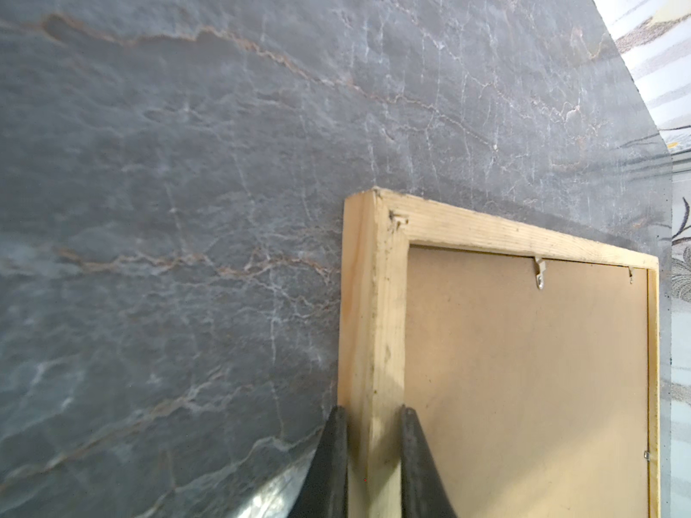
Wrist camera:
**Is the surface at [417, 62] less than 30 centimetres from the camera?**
yes

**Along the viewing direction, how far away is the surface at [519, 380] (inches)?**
6

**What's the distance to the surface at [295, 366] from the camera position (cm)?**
10

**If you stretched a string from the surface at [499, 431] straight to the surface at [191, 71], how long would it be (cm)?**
18

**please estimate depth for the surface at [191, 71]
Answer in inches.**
3

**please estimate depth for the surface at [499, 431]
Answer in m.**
0.14

